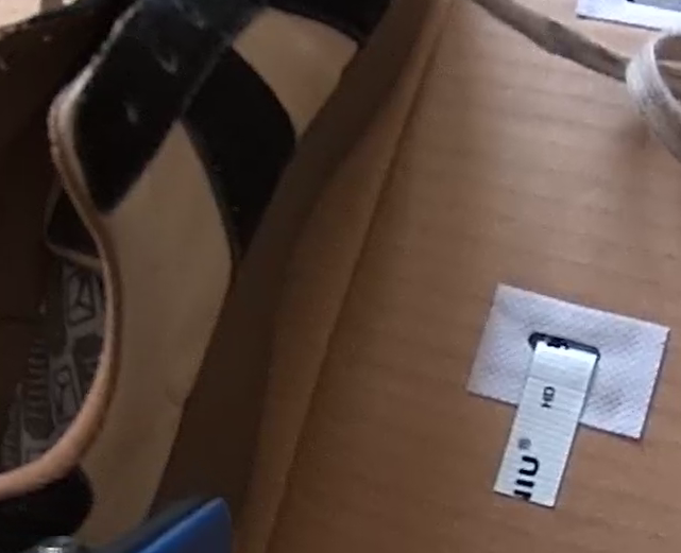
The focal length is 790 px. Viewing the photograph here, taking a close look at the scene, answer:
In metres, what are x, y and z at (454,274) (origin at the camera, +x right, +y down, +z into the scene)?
(0.031, -0.001, 0.218)

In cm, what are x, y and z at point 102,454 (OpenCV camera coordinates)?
(-5.3, 3.8, 16.5)

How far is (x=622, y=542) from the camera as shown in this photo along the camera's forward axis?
0.601 ft

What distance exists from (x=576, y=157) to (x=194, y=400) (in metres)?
0.122

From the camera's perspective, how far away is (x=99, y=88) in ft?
0.479

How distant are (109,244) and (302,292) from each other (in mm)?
88

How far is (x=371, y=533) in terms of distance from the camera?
8.17 inches

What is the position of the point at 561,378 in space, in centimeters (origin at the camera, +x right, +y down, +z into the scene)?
(5.7, 2.7, 19.9)

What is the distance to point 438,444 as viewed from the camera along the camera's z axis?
207mm

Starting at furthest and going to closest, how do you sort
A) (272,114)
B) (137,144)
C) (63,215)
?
1. (63,215)
2. (272,114)
3. (137,144)

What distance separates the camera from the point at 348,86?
21.5 centimetres

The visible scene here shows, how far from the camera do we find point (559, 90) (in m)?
0.221

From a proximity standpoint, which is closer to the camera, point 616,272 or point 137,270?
point 137,270

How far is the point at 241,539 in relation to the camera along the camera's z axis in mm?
220

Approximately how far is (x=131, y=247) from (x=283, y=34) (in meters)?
0.067

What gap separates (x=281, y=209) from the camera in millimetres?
210

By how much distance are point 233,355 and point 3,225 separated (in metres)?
0.078

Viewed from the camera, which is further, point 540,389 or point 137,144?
point 540,389

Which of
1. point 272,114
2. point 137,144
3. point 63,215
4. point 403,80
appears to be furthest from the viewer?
point 403,80

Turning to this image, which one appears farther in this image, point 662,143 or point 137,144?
point 662,143

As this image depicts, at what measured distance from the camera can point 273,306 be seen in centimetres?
22.6

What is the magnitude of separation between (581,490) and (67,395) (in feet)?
0.462

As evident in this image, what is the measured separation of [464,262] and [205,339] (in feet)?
0.249
